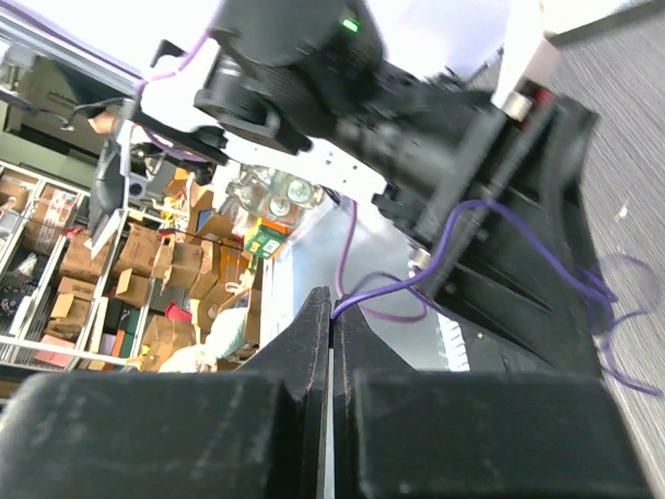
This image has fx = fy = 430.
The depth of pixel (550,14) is 7 in.
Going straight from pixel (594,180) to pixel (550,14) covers 12 in.
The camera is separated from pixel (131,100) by 26 in.
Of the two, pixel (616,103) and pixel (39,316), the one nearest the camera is pixel (616,103).
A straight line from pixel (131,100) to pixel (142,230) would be 137 in long.
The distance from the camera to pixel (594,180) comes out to 16 in.
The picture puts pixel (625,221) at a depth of 15 in.
